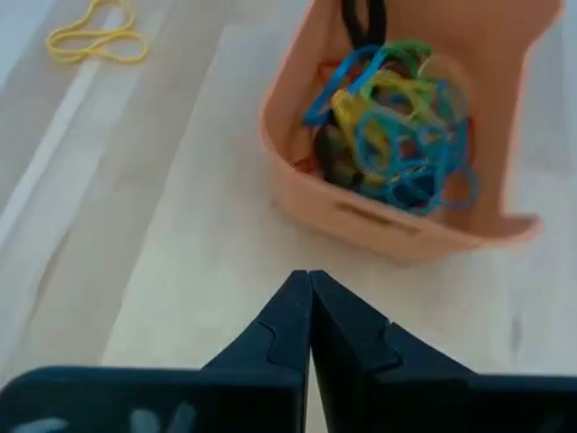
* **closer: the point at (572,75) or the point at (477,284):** The point at (477,284).
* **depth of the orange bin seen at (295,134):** 0.271 metres.
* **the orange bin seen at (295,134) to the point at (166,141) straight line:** 0.090 metres.
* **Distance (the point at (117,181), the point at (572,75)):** 0.372 metres.
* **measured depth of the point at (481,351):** 0.239 metres.
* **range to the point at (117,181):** 0.252 metres.
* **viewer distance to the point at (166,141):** 0.268 metres.
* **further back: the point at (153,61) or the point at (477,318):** The point at (153,61).
